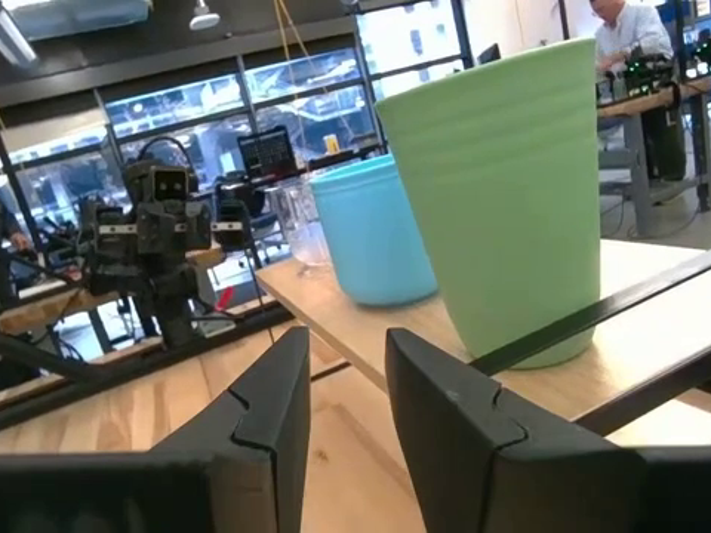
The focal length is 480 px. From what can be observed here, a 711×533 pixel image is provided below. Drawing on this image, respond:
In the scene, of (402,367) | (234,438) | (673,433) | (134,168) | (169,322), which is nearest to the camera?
(234,438)

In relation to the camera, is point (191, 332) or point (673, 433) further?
point (191, 332)

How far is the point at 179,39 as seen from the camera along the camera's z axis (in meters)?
4.372

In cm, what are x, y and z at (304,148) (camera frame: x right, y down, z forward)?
(-53.3, -120.4, 491.7)

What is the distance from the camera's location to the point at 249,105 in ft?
15.355

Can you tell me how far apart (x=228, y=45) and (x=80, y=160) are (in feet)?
5.918

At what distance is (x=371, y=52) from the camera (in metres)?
4.966

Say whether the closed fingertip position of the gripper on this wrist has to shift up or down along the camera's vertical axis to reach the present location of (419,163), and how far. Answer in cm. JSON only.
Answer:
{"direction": "up", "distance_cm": 5.8}

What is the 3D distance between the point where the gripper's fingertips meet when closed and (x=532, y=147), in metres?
0.107

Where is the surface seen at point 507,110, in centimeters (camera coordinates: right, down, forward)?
(5.1, -5.3, 16.9)

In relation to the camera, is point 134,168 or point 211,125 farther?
point 211,125

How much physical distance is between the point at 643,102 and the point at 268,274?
322.7 centimetres

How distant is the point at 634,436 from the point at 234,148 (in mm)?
4779

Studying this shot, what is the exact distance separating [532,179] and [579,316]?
0.053m

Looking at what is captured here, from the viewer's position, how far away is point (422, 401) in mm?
86

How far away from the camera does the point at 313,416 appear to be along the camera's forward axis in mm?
492

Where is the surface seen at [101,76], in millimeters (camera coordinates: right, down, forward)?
(-2334, -1750, 4215)

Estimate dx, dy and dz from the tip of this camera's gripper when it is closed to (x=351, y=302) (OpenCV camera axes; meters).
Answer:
(-0.004, 0.008, 0.237)

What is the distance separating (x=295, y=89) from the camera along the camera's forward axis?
4.822 meters

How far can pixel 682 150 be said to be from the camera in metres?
3.285

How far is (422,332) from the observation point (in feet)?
0.889

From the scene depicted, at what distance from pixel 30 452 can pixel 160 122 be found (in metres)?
4.516

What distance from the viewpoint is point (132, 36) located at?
423.7 centimetres

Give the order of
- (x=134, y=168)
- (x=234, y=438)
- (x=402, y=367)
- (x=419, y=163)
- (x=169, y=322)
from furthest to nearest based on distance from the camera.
(x=169, y=322), (x=134, y=168), (x=419, y=163), (x=402, y=367), (x=234, y=438)

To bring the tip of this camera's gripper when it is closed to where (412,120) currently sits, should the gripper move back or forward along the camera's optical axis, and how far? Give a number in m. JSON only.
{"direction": "forward", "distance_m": 0.070}

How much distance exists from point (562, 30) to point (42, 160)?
4912 millimetres

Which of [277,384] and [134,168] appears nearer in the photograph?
[277,384]
